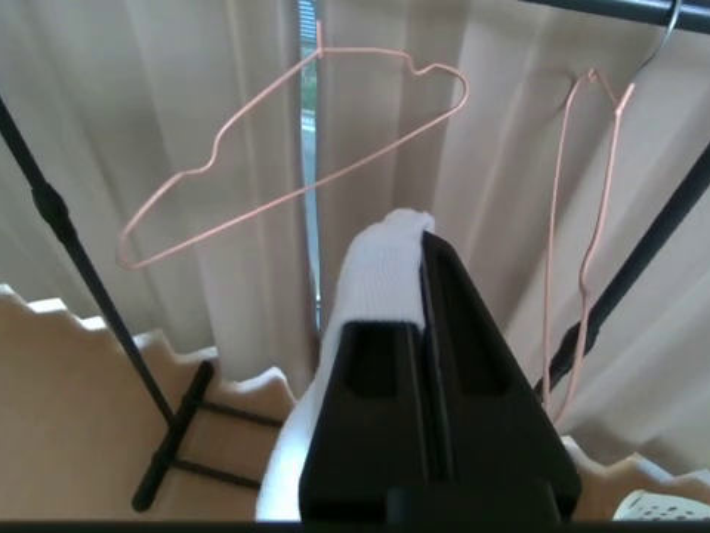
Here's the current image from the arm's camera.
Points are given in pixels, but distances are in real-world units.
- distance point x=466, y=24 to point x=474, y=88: 8.4 centimetres.
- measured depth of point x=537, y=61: 56.7 centimetres.
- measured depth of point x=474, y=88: 58.7 centimetres.
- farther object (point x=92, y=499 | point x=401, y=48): Point x=92, y=499.
